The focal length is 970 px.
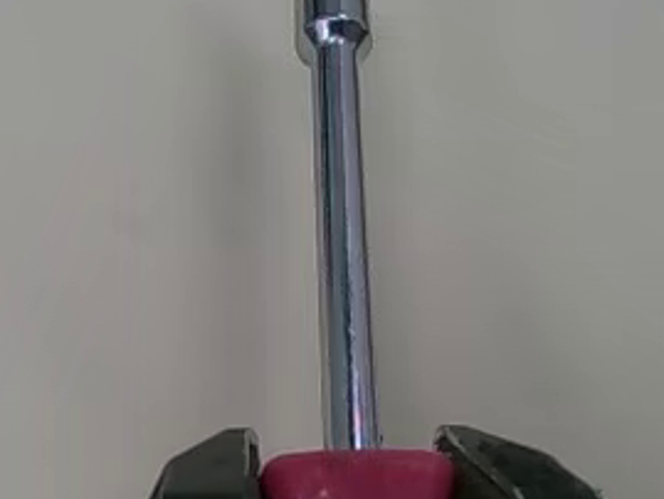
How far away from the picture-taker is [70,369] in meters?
0.124

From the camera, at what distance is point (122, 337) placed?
128mm

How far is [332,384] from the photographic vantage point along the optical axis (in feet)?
0.312

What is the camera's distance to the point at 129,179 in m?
0.141

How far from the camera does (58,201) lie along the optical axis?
0.451ft

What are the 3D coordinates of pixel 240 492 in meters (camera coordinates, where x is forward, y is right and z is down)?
(0.077, -0.007, 0.020)

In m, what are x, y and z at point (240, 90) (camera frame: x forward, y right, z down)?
(0.150, -0.014, -0.024)

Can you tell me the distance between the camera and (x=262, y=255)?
0.137m

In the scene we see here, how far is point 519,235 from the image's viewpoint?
14.1cm

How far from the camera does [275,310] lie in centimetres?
13.3

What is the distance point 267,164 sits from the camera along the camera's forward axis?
144mm
